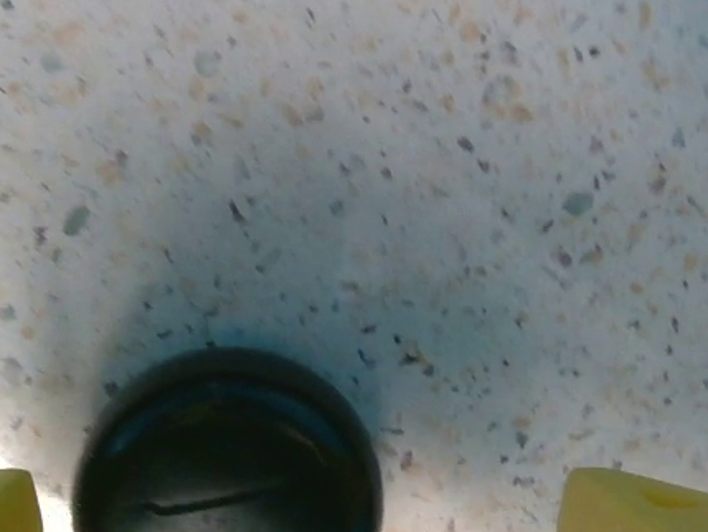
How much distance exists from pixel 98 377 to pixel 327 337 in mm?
40

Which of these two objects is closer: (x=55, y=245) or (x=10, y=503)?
(x=10, y=503)

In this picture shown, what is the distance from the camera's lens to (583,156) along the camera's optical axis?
0.114 metres

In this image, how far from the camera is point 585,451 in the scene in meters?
0.123

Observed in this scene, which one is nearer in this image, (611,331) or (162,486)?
(162,486)

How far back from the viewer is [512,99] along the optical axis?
0.111 m

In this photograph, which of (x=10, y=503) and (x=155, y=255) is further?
(x=155, y=255)

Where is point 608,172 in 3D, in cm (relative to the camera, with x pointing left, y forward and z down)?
(-4.3, 11.5, -1.6)

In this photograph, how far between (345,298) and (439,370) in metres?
0.021

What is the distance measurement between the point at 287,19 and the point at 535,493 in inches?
3.73

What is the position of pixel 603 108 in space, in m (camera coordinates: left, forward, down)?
(-0.042, 0.114, -0.027)

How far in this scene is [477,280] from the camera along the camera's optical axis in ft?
0.377

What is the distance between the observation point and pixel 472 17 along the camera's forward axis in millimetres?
108

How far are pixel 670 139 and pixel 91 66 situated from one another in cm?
9.8

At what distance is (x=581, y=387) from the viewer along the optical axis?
0.121 meters

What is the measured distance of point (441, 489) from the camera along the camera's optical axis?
0.394 ft

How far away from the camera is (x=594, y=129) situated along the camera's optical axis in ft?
0.374

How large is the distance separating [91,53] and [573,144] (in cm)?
8.2

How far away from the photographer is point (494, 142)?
112mm

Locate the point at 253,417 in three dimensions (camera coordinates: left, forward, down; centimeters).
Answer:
(1.5, 9.5, 2.2)
